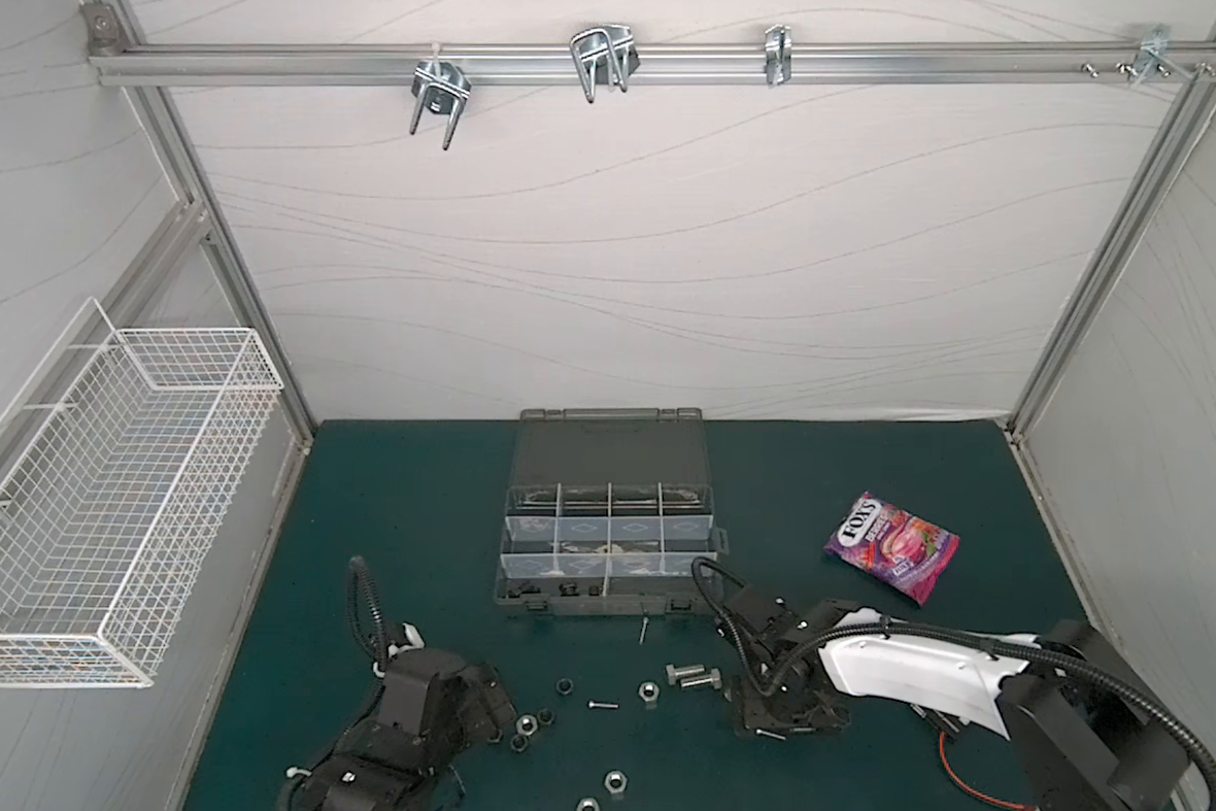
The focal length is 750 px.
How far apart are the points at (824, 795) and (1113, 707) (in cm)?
41.5
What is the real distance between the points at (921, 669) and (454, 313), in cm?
81.5
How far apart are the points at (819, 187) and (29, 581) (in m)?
0.949
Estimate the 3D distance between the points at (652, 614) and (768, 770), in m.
0.246
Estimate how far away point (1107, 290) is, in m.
1.057
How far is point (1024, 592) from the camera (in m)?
1.041
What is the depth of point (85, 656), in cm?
56.5
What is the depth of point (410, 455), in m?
1.237
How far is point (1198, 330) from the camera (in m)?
0.902
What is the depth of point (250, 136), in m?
0.920
